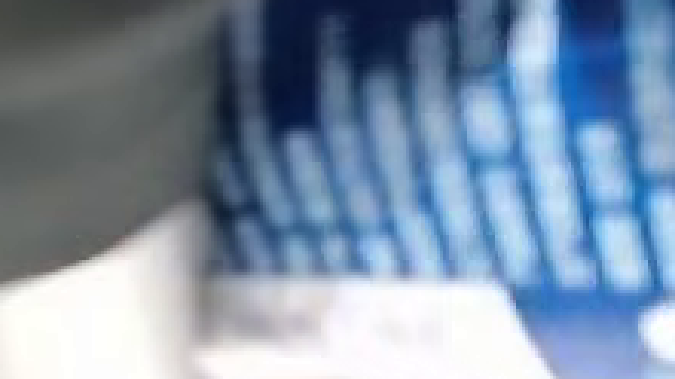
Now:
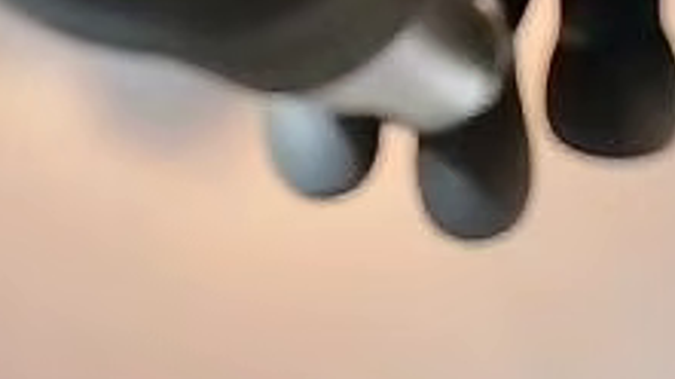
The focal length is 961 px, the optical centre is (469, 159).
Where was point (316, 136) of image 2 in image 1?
moved
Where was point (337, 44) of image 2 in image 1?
on the gripper
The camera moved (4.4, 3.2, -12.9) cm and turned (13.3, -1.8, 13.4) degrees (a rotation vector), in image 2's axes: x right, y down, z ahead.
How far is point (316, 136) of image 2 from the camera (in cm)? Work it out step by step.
Same point in image 1: it moved, so can't triangulate
Depth by eye: about 13.8 cm
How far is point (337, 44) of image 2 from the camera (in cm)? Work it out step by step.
Same point in image 1: it moves with the camera, so can't triangulate
Depth by eye: about 8.3 cm
